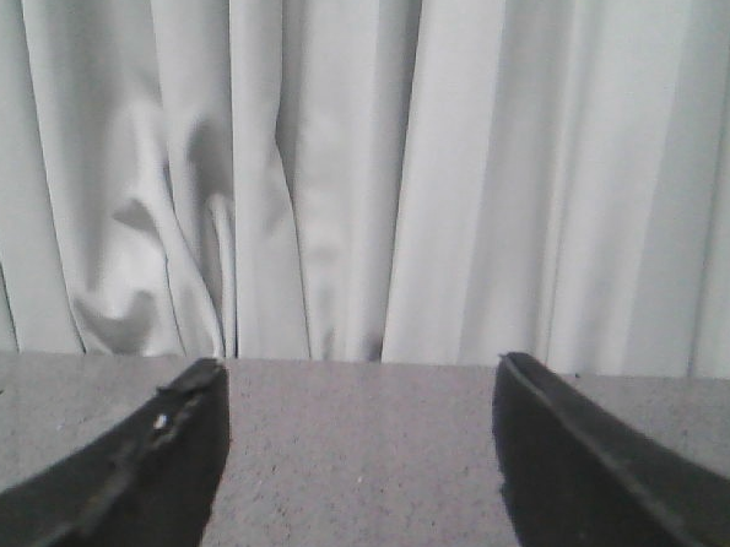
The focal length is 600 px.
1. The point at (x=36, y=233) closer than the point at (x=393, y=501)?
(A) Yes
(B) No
(B) No
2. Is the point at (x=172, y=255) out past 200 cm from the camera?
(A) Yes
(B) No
(B) No
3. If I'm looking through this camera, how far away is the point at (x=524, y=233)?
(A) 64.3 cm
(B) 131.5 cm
(A) 64.3 cm
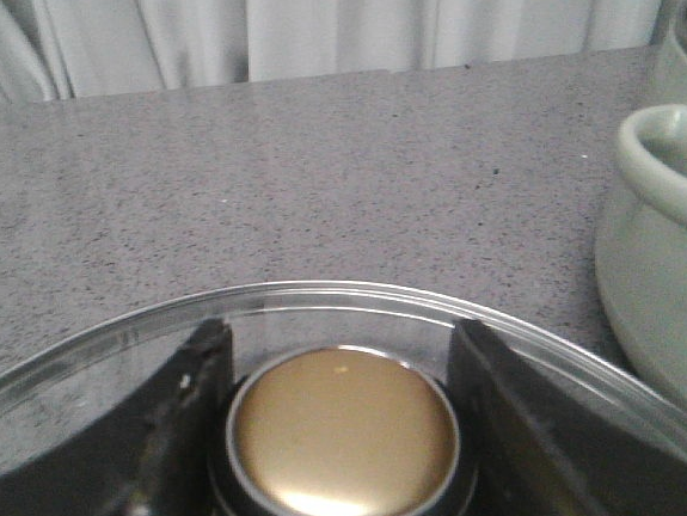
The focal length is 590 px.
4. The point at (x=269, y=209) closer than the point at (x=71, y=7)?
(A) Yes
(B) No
(A) Yes
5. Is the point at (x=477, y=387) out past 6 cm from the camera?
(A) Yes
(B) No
(A) Yes
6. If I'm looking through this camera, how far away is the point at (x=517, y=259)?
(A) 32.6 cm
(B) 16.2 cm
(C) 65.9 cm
(A) 32.6 cm
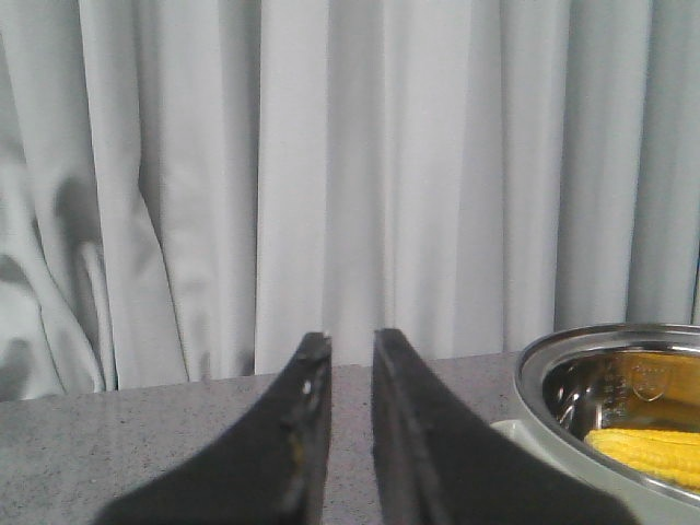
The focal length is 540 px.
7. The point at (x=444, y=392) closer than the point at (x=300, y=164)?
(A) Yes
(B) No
(A) Yes
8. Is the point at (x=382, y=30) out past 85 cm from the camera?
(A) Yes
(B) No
(B) No
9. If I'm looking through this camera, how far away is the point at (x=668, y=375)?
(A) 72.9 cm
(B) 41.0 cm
(B) 41.0 cm
